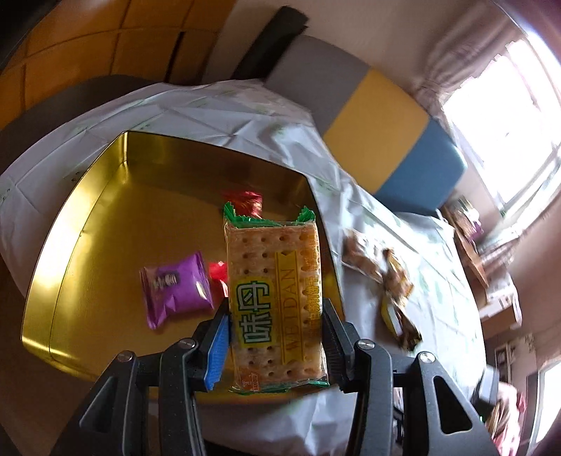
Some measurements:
- Less than 8 centimetres between the lens and the purple packet @ (175, 291)? Yes or no?
- No
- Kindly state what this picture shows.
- The picture shows a black gripper holding a transparent pack of round snacks over a gold-coloured open container on a surface with a patterned covering.
- Report the depth difference of point (411, 262) with respect to the gold-lined box @ (105, 196).
- Around 23.6 centimetres, I think.
- Please determine how far apart the purple packet @ (175, 291) and the long cracker pack @ (274, 267) are.
- Approximately 10.1 centimetres.
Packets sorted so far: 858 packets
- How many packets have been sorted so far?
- 858 packets
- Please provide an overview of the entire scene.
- A black gripper holds a clear pack of round, golden crackers or biscuits above an open container with a shiny gold interior. A purple packet and some red items lie inside the container, and further small packages rest on the patterned light covering beside it. A striped cushion-like object and a bright window are visible in the background.
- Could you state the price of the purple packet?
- The price of the purple packet cannot be determined from the photo.
